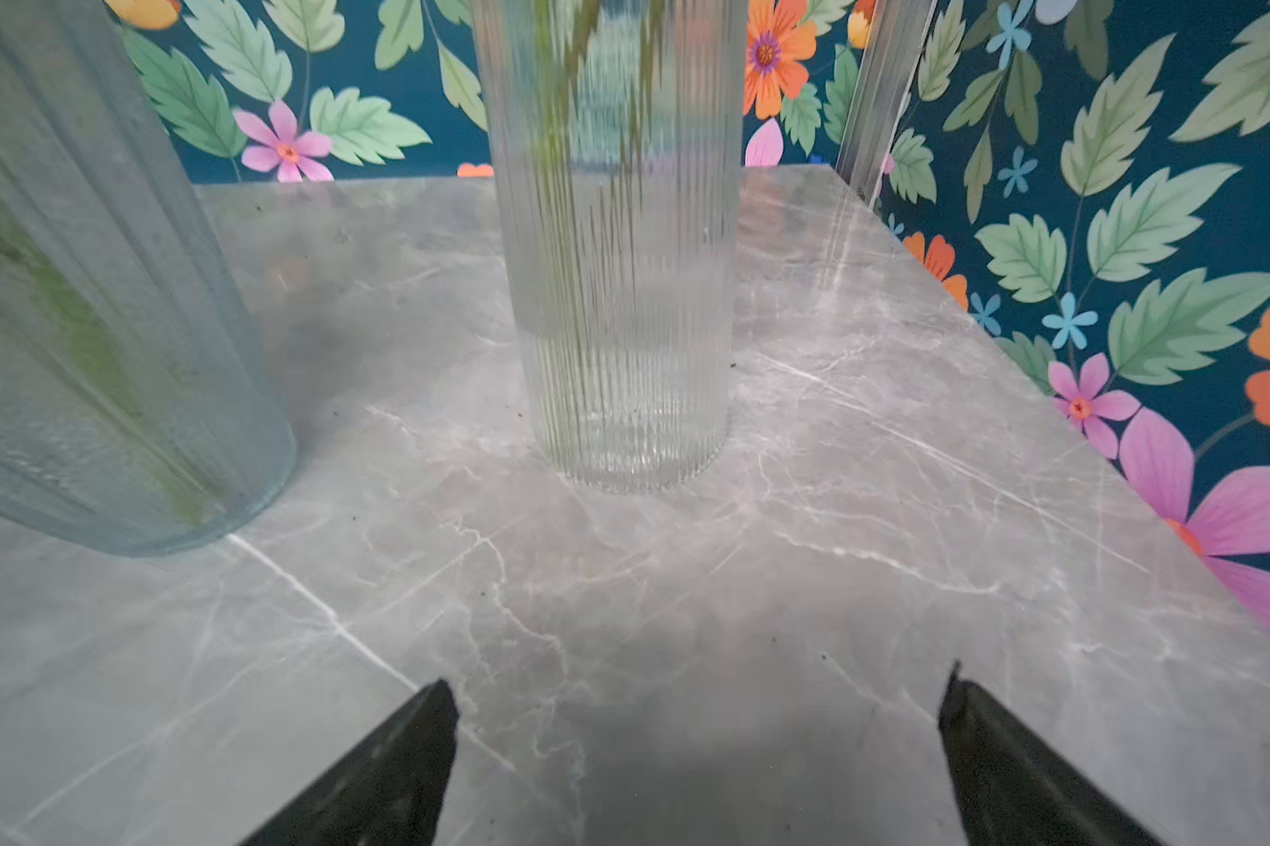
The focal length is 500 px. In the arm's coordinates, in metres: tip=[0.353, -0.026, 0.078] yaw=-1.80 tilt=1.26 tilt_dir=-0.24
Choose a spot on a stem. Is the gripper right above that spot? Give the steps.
Stem: at (1247, 418)
Spot straight below the gripper: (681, 791)
Error right in the picture ≈ 0.265 m
Error up in the picture ≈ 0.134 m
Picture right, in the arm's axes = (cos(yaw), sin(yaw)) = (cos(-1.80), sin(-1.80)) = (-0.227, -0.974)
Picture up, in the arm's axes = (-sin(yaw), cos(yaw)) = (0.974, -0.227)
Move = error right × picture right + error up × picture up = 0.265 × (-0.227, -0.974) + 0.134 × (0.974, -0.227) = (0.070, -0.289) m
Target = tip + move = (0.353, -0.026) + (0.070, -0.289) = (0.423, -0.315) m
Distance to move = √(0.070² + (-0.289)²) = 0.297 m
Lined up (within 0.02 m)? 0.297 ≥ 0.02, so no
